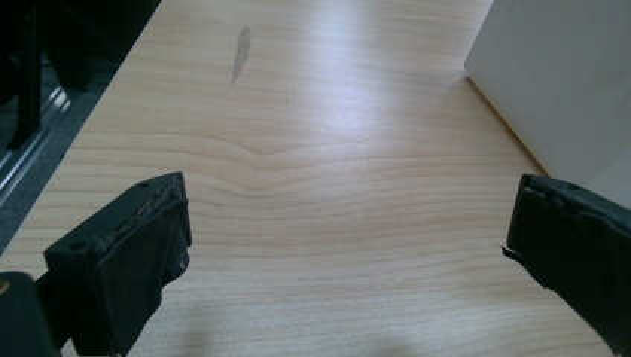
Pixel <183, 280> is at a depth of 11.9 centimetres.
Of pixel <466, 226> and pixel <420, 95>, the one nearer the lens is pixel <466, 226>.
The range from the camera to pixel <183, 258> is 8.7 centimetres.
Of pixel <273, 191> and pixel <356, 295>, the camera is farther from pixel <273, 191>.
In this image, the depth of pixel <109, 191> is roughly 14.2 centimetres.
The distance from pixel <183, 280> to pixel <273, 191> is 5.6 centimetres.
